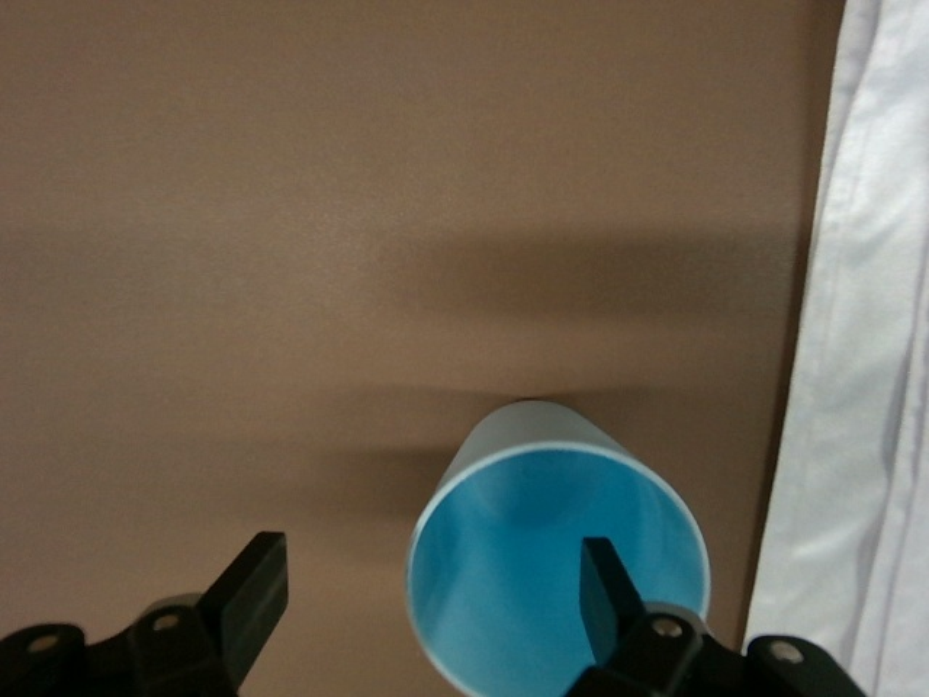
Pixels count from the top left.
With the gripper as reference, the cloth seen at 844,567 sits to the right.
With the gripper as reference, the blue cup seen at 537,482 sits to the right.
Measured in the wrist cam image, the cloth seen at 844,567's vertical distance from the end effector's aim line is 2.7 centimeters down.
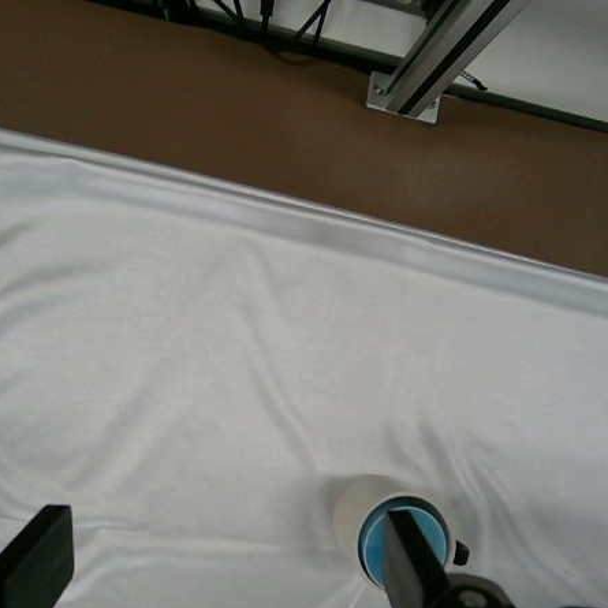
With the gripper as reference, the cloth seen at 174,354 sits to the left.
Measured in the wrist cam image, the cloth seen at 174,354's vertical distance from the end effector's aim line is 1.0 centimeters up.
